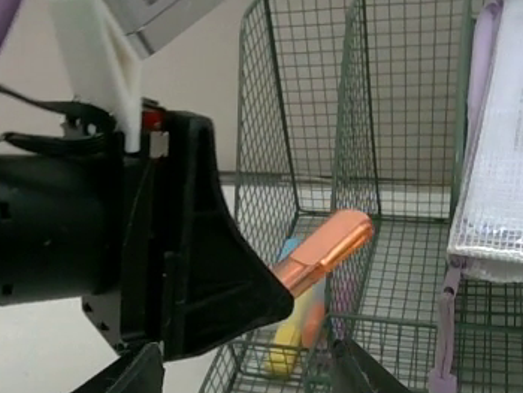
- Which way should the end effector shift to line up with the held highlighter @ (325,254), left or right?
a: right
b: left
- a: right
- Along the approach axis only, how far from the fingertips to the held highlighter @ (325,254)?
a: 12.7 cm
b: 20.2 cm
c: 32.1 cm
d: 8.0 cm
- a: 12.7 cm
